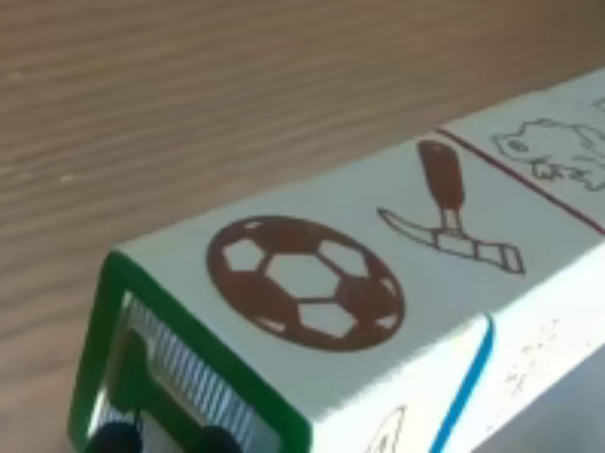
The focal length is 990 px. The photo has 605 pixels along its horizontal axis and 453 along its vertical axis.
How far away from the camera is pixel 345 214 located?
0.393 ft

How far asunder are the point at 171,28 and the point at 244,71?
31 millimetres

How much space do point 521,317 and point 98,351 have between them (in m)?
0.048

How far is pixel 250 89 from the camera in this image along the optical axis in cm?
29.7

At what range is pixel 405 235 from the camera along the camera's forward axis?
4.71 inches

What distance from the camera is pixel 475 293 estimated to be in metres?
0.114

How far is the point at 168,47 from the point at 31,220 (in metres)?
0.062

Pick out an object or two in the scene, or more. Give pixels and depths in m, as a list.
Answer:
- blocks [405, 308]: 0.108 m

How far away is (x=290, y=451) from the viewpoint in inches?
3.71

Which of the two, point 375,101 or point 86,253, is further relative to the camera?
point 375,101

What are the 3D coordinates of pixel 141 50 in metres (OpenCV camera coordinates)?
(-0.044, -0.048, 0.263)

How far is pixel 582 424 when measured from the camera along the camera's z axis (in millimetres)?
507

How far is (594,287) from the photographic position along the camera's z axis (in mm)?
134

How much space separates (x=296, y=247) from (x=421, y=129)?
260 millimetres

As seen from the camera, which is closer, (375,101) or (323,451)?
(323,451)

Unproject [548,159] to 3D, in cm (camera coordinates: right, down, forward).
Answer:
(3.4, -1.0, 14.4)

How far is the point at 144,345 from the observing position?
0.336ft

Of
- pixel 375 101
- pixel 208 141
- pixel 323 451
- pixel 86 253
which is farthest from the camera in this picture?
pixel 375 101
